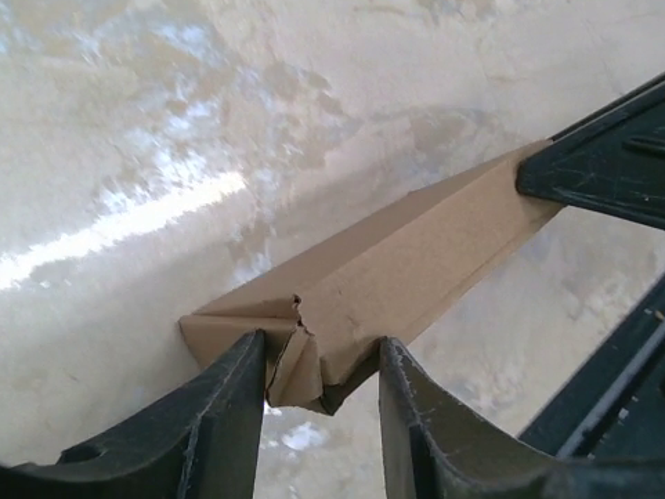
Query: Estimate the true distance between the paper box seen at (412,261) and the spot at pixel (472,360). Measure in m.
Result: I get 0.134 meters.
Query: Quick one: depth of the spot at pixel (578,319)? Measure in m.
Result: Roughly 0.322 meters from the viewpoint.
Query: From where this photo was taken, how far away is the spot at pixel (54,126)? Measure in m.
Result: Close to 0.194 meters.
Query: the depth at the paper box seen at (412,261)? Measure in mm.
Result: Depth: 158 millimeters.
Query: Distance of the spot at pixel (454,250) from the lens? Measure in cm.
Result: Looks like 16.7 centimeters.
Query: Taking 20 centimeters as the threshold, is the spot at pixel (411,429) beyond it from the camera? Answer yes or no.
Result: No.
